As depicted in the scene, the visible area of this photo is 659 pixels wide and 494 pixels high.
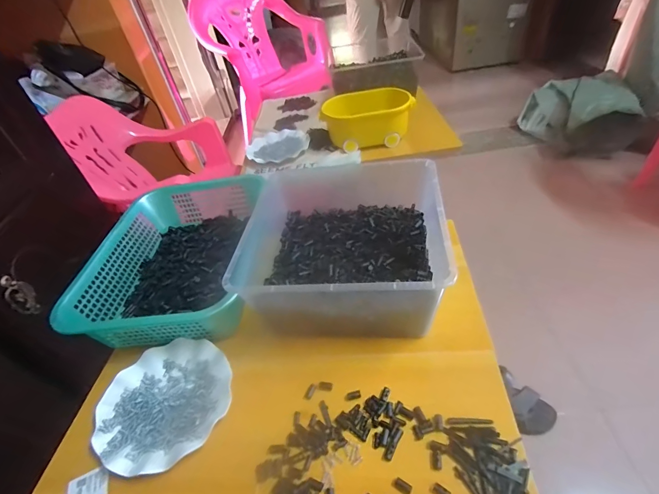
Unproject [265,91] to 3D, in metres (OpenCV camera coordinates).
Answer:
(-0.370, -0.894, 2.051)

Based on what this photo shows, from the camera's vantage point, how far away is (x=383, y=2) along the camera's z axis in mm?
2092

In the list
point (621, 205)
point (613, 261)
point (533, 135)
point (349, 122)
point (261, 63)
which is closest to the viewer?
point (349, 122)

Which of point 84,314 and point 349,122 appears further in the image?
point 349,122

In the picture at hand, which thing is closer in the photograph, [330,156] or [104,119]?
[330,156]

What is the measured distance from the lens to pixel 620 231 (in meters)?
1.257

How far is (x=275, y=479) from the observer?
1.346 feet

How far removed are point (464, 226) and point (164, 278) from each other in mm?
1087

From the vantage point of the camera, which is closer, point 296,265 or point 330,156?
point 296,265

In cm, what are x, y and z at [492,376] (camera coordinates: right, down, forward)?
(21.3, 16.9, 46.6)

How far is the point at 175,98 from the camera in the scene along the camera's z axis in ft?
5.853

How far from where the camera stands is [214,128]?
4.413 ft

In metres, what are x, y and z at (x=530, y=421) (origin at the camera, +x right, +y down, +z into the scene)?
(0.475, 0.412, 0.841)

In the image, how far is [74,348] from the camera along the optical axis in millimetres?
730

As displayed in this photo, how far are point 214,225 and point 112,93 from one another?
1001mm

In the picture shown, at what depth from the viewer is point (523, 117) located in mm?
1845

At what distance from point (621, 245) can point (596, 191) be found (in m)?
0.307

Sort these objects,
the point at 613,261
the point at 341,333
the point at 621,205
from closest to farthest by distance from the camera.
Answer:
1. the point at 341,333
2. the point at 613,261
3. the point at 621,205

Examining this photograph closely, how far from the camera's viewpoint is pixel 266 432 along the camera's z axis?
447 mm

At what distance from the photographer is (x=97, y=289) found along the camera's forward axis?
61.3 centimetres

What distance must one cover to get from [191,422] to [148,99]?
1.428 m

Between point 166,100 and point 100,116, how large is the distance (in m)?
0.549

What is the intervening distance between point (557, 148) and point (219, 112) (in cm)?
212.5
